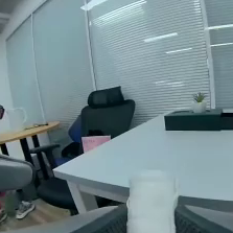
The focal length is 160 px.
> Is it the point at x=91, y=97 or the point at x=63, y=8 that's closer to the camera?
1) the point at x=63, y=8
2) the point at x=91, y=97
2
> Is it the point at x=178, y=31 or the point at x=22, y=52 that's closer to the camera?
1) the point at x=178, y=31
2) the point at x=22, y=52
1
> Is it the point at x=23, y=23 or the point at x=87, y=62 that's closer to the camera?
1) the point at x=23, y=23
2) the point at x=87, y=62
2
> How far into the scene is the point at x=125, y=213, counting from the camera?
0.3 feet
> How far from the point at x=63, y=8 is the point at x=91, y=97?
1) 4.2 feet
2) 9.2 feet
1
